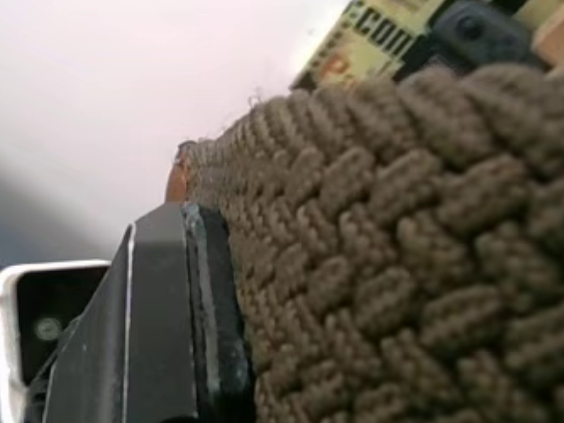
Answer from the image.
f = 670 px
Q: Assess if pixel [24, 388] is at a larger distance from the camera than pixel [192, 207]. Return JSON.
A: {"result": true}
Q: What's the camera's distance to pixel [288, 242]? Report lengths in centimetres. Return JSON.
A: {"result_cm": 6.2}
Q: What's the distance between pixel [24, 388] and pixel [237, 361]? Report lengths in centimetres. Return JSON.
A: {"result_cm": 16.0}
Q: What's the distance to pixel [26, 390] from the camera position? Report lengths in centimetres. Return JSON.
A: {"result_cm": 19.5}
